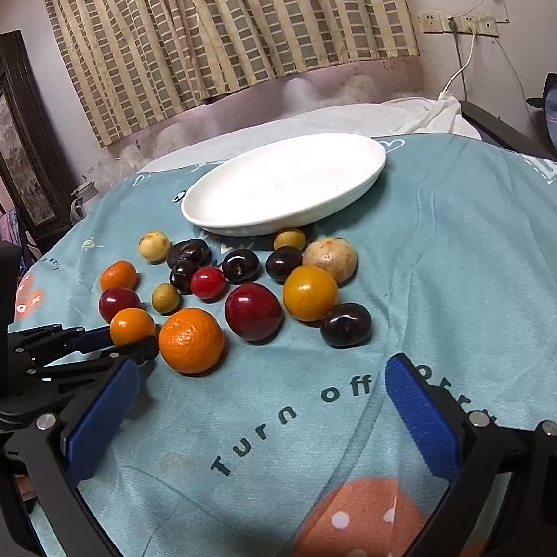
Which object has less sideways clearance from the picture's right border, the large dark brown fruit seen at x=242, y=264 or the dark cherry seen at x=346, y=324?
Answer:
the dark cherry
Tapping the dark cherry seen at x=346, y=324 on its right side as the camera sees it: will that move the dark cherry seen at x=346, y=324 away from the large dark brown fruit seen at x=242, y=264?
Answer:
no
